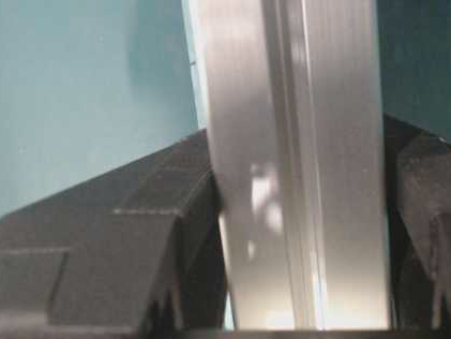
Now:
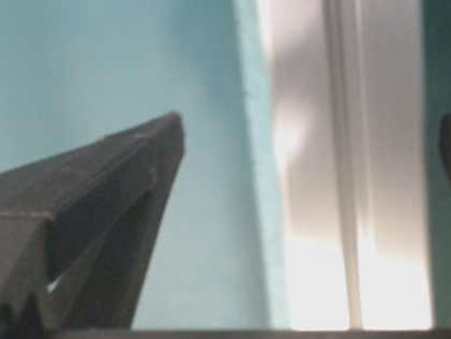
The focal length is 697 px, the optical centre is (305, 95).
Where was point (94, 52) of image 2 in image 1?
out of view
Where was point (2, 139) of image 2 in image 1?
out of view
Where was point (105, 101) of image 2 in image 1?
[14, 77]
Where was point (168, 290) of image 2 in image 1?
hidden
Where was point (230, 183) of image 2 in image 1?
hidden
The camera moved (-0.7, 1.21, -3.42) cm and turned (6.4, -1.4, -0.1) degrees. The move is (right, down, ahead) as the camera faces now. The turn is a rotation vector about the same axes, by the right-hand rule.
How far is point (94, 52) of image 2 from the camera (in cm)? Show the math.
In image 1: out of view, so can't triangulate
Depth ~ 19.3 cm
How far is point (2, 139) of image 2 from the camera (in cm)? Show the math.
In image 1: out of view, so can't triangulate
Depth ~ 20.0 cm
